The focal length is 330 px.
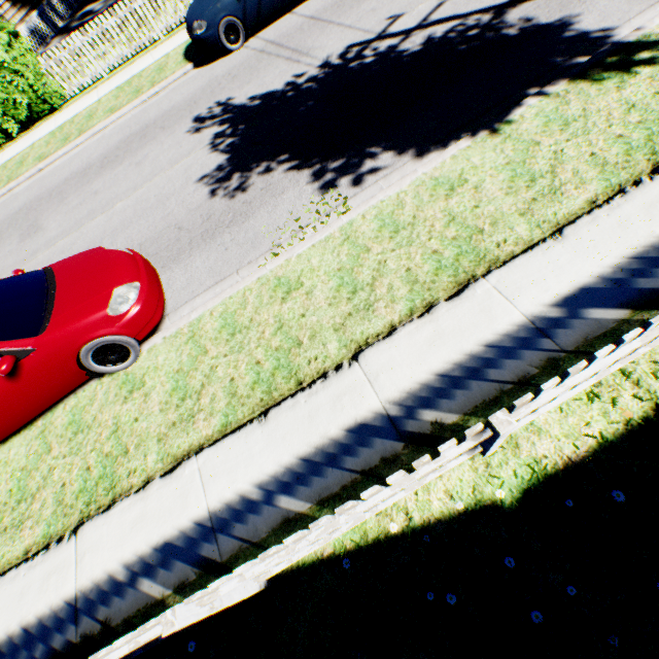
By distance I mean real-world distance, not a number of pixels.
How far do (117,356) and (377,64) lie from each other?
736 cm

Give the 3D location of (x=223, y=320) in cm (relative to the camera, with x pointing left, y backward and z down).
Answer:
(153, -479, -13)

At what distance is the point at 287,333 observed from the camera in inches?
171

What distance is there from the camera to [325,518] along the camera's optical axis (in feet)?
6.98

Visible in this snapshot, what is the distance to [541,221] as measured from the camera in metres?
3.91

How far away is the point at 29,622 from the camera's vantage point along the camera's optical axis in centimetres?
369

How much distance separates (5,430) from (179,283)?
125 inches

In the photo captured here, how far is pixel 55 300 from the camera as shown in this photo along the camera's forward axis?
4527 millimetres

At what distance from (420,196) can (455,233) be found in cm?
87

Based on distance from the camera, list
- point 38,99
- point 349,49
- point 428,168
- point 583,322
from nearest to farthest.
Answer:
point 583,322 → point 428,168 → point 349,49 → point 38,99

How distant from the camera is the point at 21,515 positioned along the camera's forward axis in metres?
4.38

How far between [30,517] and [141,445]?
1.76m

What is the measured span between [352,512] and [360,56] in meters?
8.64

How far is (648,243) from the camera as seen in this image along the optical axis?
3.43 metres

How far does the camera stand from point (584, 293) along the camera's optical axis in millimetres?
3400

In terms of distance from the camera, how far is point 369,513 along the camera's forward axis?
2.95m

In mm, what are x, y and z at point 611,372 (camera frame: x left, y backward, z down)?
(-2457, -2875, 373)

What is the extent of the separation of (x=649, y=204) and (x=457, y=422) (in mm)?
3222

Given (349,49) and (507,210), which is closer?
(507,210)

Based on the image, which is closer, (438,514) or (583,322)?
(438,514)

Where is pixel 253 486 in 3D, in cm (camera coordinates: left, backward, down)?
(82, -358, 171)

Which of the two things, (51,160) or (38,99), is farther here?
(38,99)

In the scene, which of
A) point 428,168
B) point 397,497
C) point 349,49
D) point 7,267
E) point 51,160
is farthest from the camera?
point 51,160
